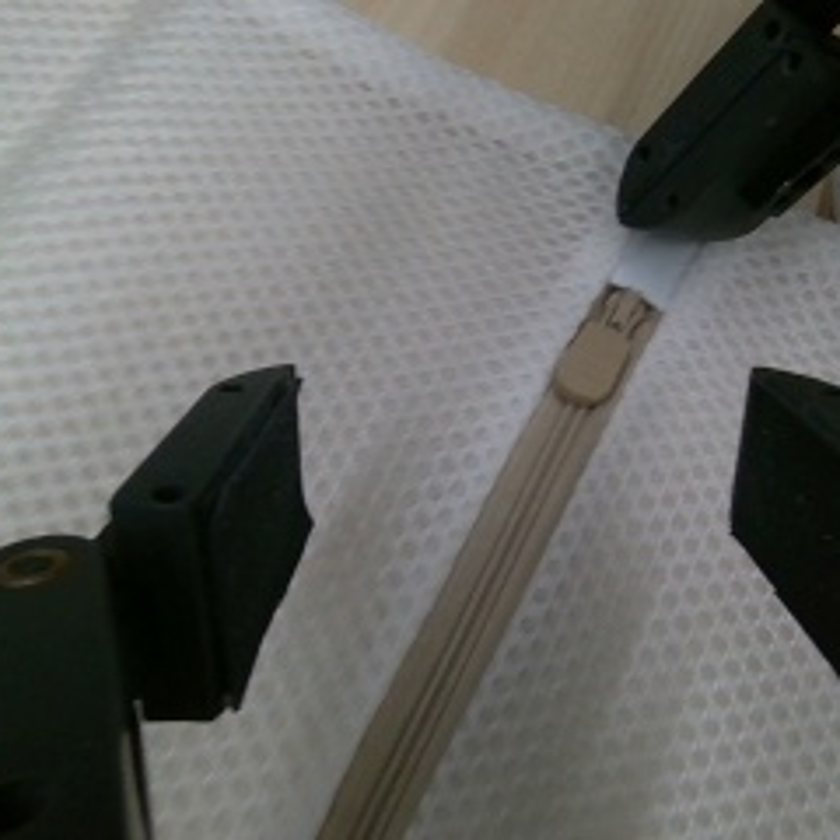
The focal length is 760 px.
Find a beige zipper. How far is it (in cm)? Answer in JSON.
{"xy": [481, 593], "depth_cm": 13.2}
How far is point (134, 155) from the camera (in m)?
0.154
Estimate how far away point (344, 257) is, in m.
0.152
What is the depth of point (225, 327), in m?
0.144
